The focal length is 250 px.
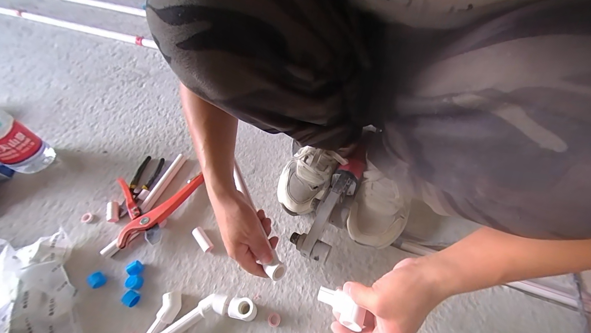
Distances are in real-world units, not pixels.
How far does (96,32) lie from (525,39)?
4.392 feet

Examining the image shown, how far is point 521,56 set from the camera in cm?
12.2

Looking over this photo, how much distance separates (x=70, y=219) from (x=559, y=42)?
2.531ft

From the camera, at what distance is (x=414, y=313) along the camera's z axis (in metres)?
0.275

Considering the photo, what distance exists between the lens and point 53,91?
2.614 ft

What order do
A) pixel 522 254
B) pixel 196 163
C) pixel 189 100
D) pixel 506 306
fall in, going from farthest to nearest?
pixel 196 163
pixel 506 306
pixel 189 100
pixel 522 254

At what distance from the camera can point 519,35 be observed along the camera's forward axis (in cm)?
12.9

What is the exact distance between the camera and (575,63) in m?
0.104

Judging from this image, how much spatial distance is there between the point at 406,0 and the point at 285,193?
0.393 m

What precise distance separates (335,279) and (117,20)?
4.204 ft

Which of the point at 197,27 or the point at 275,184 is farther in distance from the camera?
the point at 275,184

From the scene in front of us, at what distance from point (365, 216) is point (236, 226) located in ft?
0.816

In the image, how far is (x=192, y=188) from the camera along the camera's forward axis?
1.858ft

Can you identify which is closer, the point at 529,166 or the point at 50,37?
the point at 529,166

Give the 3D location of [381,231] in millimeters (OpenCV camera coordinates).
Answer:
(164, 124, 471)

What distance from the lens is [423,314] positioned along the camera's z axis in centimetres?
27.9

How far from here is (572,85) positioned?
10.5 centimetres

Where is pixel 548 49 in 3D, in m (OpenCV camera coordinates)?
(0.114, -0.053, 0.112)

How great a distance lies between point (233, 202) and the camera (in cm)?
37.9

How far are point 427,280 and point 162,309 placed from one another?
422 millimetres

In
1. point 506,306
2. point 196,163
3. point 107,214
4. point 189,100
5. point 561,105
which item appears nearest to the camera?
point 561,105

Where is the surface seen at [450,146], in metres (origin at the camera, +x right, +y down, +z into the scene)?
(0.105, -0.013, 0.168)

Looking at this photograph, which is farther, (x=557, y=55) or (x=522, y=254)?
(x=522, y=254)
